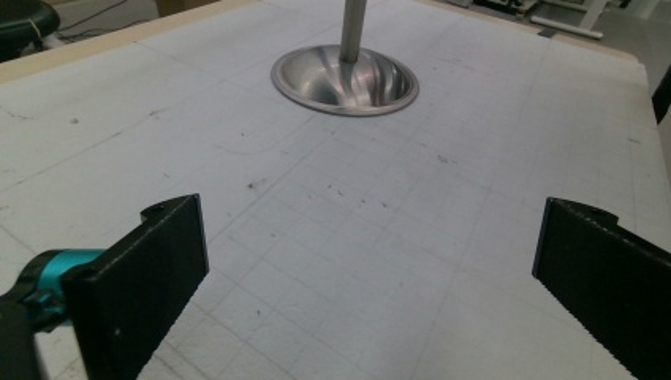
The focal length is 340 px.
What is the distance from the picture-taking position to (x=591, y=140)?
0.323m

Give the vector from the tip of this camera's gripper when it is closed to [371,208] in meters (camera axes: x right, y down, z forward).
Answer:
(0.014, 0.004, 0.114)

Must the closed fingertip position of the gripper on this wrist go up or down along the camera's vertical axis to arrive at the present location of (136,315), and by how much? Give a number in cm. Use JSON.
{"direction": "down", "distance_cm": 1.7}

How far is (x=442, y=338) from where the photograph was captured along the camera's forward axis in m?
0.167

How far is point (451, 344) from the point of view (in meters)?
0.165

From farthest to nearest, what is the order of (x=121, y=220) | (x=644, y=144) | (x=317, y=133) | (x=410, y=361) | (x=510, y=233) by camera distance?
(x=644, y=144), (x=317, y=133), (x=510, y=233), (x=121, y=220), (x=410, y=361)

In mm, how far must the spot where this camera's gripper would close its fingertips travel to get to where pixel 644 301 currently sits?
72

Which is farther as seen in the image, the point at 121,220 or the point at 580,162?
the point at 580,162

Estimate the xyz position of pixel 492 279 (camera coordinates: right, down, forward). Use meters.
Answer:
(0.090, 0.051, 0.195)

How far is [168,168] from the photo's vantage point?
0.770 feet

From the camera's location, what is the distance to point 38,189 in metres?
0.209

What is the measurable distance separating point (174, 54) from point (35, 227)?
23.8cm

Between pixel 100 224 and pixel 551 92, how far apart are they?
1.474 feet

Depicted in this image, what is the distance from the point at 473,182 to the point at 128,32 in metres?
0.407

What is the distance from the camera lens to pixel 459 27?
531 mm

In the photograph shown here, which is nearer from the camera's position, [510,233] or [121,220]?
[121,220]

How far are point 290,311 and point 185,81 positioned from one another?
0.253 meters

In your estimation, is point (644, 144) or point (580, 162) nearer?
point (580, 162)

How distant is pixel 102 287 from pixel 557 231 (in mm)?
87

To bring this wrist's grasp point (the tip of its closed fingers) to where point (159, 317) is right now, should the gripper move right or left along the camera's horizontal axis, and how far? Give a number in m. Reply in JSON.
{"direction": "left", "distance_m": 0.048}

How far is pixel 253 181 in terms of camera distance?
0.768ft

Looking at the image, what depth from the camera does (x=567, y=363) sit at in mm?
164

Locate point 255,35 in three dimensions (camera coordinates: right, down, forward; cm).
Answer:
(-9.9, -19.0, 42.1)

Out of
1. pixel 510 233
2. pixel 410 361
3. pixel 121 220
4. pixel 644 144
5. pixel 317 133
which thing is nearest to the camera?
pixel 410 361

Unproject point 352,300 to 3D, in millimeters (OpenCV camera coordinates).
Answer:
(8, 56, 177)

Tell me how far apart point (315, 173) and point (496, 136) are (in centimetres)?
17.4

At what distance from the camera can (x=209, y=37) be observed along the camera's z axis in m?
0.403
